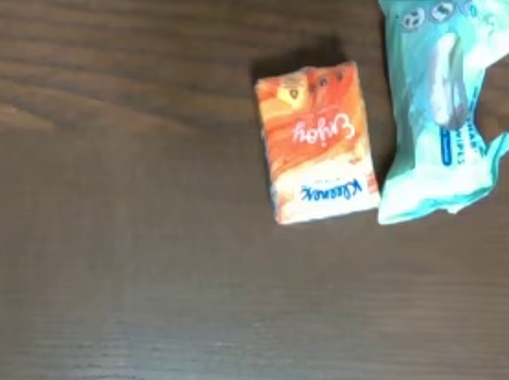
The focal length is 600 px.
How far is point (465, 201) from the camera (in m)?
0.295
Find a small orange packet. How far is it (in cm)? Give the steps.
Location: (311, 98)
Edges: (304, 68), (329, 215)
Apparent span = sqrt((329 - 304)^2 + (215 - 68)^2) = 149 px
Real span: about 7.5 cm
Distance = focal length * real span / apparent span = 600 * 7.5 / 149 = 30.2 cm
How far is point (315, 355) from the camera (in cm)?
32.8
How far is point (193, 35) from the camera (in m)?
0.320
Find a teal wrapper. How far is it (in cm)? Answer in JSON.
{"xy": [462, 24], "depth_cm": 28.4}
